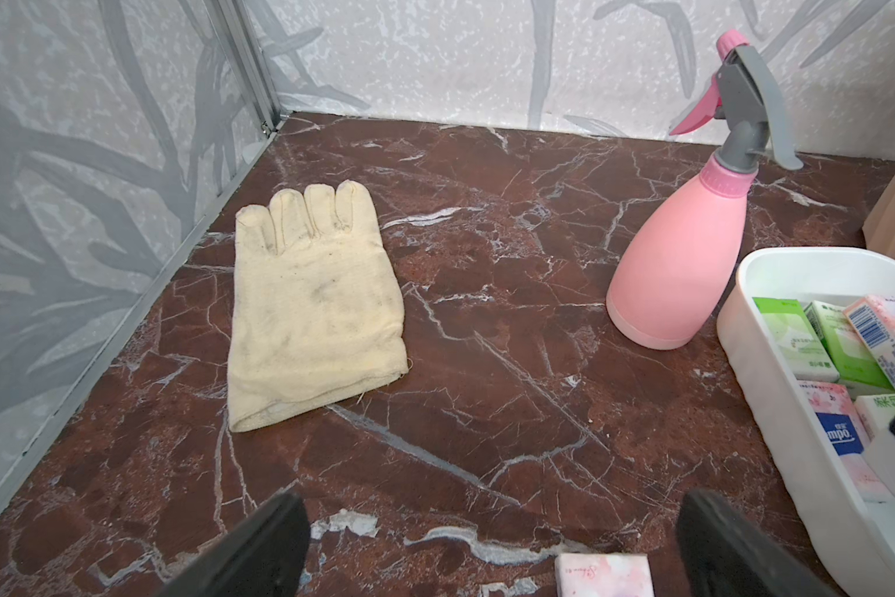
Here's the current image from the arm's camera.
Which way, left or right, should the box at (863, 378) be pushed, as seen from the camera, to bring it to the middle of the picture?
=> left
In this photo, which edge of the beige glove faces toward the pink packet at (828, 398): right or left?
=> right
To move the pink spray bottle at (670, 281) farther from the frame's centre, would a right or left pan of the camera help?
=> left
Which edge should a side-to-side scan start from, left or right, if the beige glove is meant to come ahead of the pink packet at (828, 398)?
=> left
